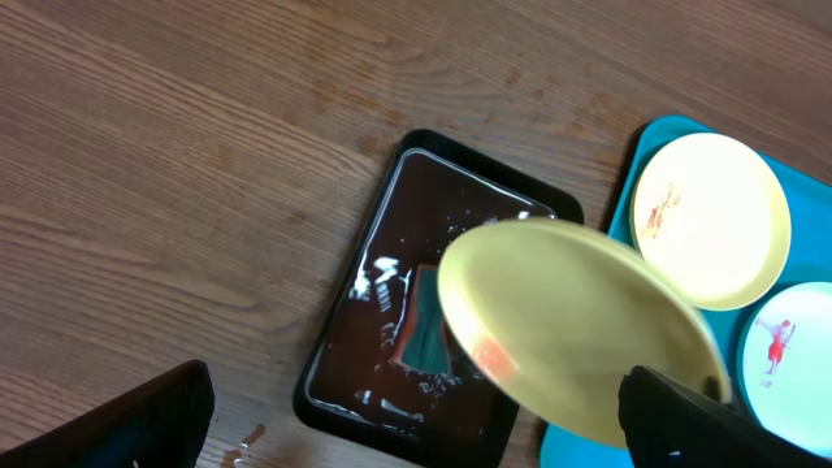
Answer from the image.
For a student exercise: find the displacement, in the gripper frame, from the fingertips to the black tray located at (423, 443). Give it in inches.
right by 0.2 inches, down by 10.6 inches, forward by 7.6 inches
